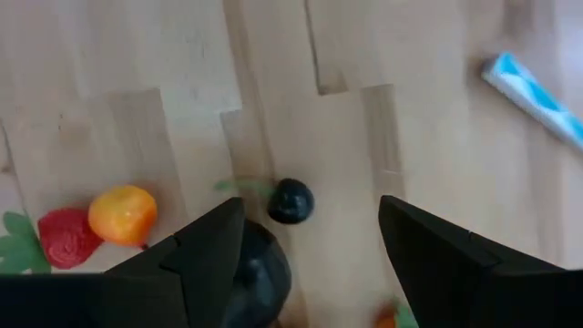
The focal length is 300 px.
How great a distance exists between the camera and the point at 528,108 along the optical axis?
171mm

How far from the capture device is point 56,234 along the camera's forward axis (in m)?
0.146

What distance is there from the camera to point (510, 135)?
17.8 centimetres

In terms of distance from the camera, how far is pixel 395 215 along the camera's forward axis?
9.3 cm

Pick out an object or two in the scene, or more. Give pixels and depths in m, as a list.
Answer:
- larger dark fruit [260,274]: 0.145 m
- small dark berry [290,200]: 0.154 m

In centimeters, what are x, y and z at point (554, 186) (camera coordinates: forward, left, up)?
(18.4, -16.6, -1.5)

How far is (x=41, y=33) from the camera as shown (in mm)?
156

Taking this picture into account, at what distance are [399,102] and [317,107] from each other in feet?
0.158

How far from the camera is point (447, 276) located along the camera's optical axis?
0.069 metres

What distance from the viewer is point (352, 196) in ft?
0.584

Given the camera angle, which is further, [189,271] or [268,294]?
[268,294]

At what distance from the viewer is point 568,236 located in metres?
0.190

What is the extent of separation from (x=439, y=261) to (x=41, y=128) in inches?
7.90

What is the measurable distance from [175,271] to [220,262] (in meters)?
0.023

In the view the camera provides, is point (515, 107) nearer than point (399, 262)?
No

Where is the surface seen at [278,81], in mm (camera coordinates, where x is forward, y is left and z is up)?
(167, 6, 46)

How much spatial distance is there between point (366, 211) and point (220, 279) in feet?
0.390

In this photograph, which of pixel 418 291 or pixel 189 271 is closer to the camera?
pixel 189 271
